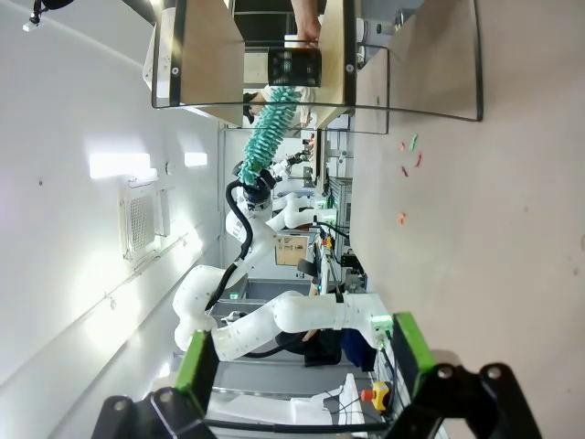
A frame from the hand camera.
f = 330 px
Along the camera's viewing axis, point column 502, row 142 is 0.303m out.
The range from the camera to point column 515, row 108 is 0.270m.
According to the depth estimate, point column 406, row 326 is 0.126m from the camera.
